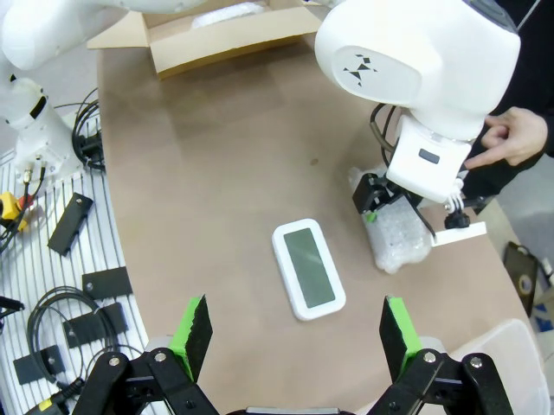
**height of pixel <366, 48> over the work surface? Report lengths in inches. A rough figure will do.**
13 inches.

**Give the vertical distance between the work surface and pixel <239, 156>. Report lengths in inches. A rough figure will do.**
0 inches.

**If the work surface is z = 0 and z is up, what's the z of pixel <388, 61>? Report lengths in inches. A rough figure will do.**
13 inches.

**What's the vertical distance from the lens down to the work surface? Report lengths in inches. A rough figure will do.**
18 inches.

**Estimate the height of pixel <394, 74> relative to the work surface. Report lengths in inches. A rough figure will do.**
12 inches.

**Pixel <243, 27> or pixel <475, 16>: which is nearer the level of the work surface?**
Pixel <243, 27>.

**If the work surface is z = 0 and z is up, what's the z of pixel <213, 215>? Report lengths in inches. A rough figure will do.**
0 inches.

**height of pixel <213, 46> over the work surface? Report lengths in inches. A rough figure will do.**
5 inches.

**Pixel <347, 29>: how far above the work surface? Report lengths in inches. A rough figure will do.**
13 inches.

